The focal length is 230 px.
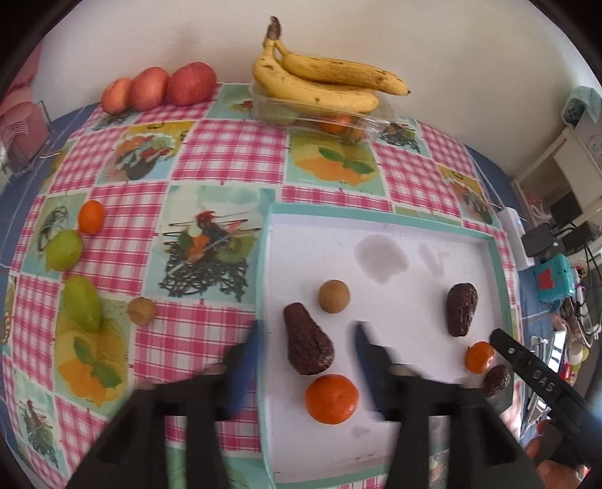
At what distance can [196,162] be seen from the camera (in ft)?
0.708

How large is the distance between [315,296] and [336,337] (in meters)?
0.038

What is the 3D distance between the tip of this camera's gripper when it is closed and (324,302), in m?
0.047

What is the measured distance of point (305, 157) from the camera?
243 mm

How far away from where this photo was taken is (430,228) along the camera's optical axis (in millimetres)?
221

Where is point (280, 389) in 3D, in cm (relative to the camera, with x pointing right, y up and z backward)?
(-1.9, -9.6, -15.9)

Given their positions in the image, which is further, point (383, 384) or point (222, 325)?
point (222, 325)

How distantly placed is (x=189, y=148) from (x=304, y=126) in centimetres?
14.6

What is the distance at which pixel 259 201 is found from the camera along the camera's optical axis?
0.700ft

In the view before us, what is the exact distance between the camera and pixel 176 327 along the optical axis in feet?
0.532

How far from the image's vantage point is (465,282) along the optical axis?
228 millimetres

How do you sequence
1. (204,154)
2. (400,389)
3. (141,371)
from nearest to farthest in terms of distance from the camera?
(400,389) < (141,371) < (204,154)

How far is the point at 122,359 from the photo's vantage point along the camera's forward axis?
0.140 metres

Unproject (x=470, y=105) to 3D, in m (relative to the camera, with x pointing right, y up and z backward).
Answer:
(0.342, 0.328, -0.295)

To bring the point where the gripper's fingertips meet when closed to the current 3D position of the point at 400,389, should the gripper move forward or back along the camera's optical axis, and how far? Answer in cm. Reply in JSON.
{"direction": "back", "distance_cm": 6.0}

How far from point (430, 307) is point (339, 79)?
29.3cm

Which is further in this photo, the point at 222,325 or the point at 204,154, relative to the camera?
the point at 204,154

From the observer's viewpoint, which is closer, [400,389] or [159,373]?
[400,389]

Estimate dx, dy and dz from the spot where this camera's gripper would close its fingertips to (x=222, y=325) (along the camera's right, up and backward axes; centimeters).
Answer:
(-6.5, -1.4, -4.0)

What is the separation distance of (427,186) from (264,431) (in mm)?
325

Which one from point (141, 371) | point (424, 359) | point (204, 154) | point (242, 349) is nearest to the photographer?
point (242, 349)

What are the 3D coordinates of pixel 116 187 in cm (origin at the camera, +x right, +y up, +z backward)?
(-21.8, 8.9, -18.9)

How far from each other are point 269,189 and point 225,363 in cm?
17.7

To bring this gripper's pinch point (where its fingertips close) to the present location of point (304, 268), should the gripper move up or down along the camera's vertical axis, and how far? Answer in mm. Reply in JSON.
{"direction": "up", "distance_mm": 31}

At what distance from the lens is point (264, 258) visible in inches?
6.71

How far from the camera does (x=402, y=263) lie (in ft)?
0.714

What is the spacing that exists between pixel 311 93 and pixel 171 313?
26.5 centimetres
